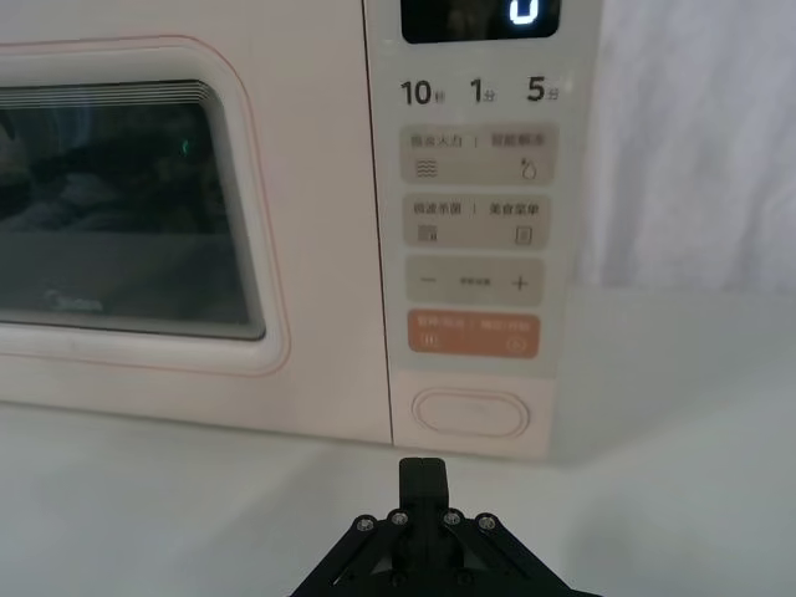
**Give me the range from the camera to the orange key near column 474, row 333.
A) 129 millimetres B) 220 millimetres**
B

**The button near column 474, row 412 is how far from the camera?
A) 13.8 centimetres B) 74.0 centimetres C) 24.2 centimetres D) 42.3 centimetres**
C

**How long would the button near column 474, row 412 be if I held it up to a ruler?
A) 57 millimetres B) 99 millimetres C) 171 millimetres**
A

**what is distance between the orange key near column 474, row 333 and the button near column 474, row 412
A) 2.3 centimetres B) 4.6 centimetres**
B

